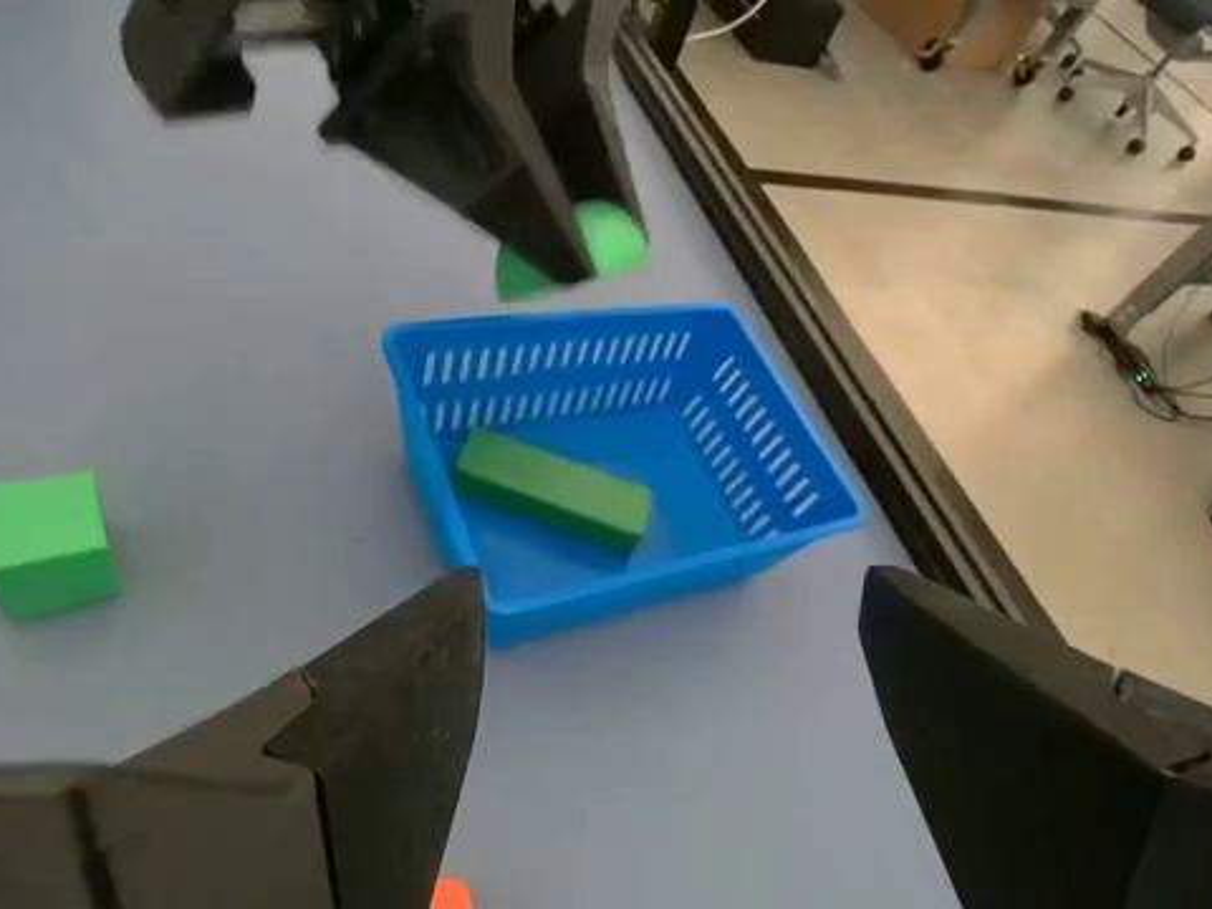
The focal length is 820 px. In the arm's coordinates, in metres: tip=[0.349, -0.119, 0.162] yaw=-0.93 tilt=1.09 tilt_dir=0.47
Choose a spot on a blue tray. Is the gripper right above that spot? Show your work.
Blue tray: pixel (629, 481)
Where the gripper would land: (459, 885)
Offset right in the picture ≈ 0.053 m
Offset up in the picture ≈ 0.155 m
Picture right, in the arm's axes = (cos(yaw), sin(yaw)) = (cos(-0.93), sin(-0.93)) = (0.598, -0.802)
Picture up, in the arm's axes = (-sin(yaw), cos(yaw)) = (0.802, 0.598)
Move = offset right × picture right + offset up × picture up = 0.053 × (0.598, -0.802) + 0.155 × (0.802, 0.598) = (0.156, 0.050) m
Goal = tip + move = (0.349, -0.119) + (0.156, 0.050) = (0.505, -0.069) m
Length of the move = √(0.156² + 0.050²) = 0.164 m
Lined up (within 0.02 m)? 0.164 ≥ 0.02, so no
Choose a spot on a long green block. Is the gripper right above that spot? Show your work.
Long green block: pixel (551, 488)
Where the gripper would land: (459, 885)
Offset right in the picture ≈ 0.018 m
Offset up in the picture ≈ 0.134 m
Picture right, in the arm's axes = (cos(yaw), sin(yaw)) = (cos(-0.93), sin(-0.93)) = (0.598, -0.802)
Picture up, in the arm's axes = (-sin(yaw), cos(yaw)) = (0.802, 0.598)
Move = offset right × picture right + offset up × picture up = 0.018 × (0.598, -0.802) + 0.134 × (0.802, 0.598) = (0.118, 0.066) m
Goal = tip + move = (0.349, -0.119) + (0.118, 0.066) = (0.467, -0.053) m
Length of the move = √(0.118² + 0.066²) = 0.135 m
Lined up (within 0.02 m)? 0.135 ≥ 0.02, so no
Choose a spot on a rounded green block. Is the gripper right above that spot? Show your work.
Rounded green block: pixel (597, 246)
Where the gripper would land: (459, 885)
Offset right in the picture ≈ 0.003 m
Offset up in the picture ≈ 0.139 m
Picture right, in the arm's axes = (cos(yaw), sin(yaw)) = (cos(-0.93), sin(-0.93)) = (0.598, -0.802)
Picture up, in the arm's axes = (-sin(yaw), cos(yaw)) = (0.802, 0.598)
Move = offset right × picture right + offset up × picture up = 0.003 × (0.598, -0.802) + 0.139 × (0.802, 0.598) = (0.113, 0.081) m
Goal = tip + move = (0.349, -0.119) + (0.113, 0.081) = (0.462, -0.038) m
Length of the move = √(0.113² + 0.081²) = 0.139 m
Lined up (within 0.02 m)? 0.139 ≥ 0.02, so no
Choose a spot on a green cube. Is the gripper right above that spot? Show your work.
Green cube: pixel (44, 546)
Where the gripper would land: (459, 885)
Offset right in the picture ≈ -0.128 m
Offset up in the picture ≈ 0.068 m
Picture right, in the arm's axes = (cos(yaw), sin(yaw)) = (cos(-0.93), sin(-0.93)) = (0.598, -0.802)
Picture up, in the arm's axes = (-sin(yaw), cos(yaw)) = (0.802, 0.598)
Move = offset right × picture right + offset up × picture up = -0.128 × (0.598, -0.802) + 0.068 × (0.802, 0.598) = (-0.022, 0.143) m
Goal = tip + move = (0.349, -0.119) + (-0.022, 0.143) = (0.327, 0.024) m
Length of the move = √((-0.022)² + 0.143²) = 0.145 m
Lined up (within 0.02 m)? 0.145 ≥ 0.02, so no
